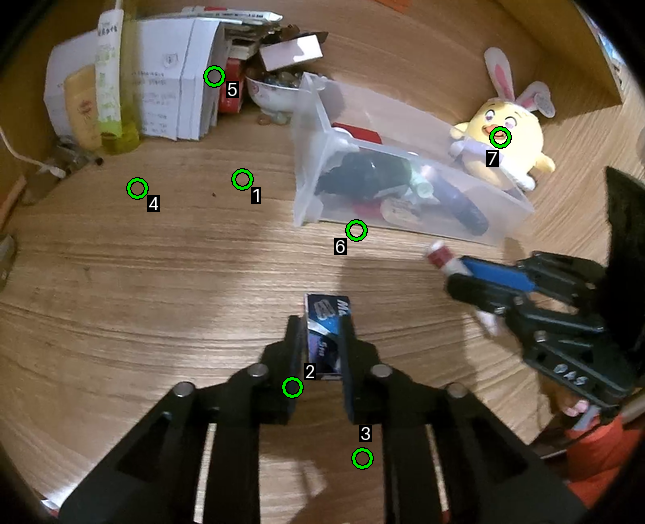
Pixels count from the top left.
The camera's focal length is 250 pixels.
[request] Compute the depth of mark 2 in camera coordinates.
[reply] 7.4 cm.
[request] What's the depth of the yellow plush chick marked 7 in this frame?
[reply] 29.2 cm.
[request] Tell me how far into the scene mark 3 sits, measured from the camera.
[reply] 10.0 cm.
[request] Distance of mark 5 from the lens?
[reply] 18.2 cm.
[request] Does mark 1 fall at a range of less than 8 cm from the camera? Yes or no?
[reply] No.
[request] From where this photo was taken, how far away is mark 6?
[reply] 19.8 cm.
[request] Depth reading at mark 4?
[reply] 16.1 cm.
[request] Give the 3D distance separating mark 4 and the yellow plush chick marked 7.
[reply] 48.9 cm.
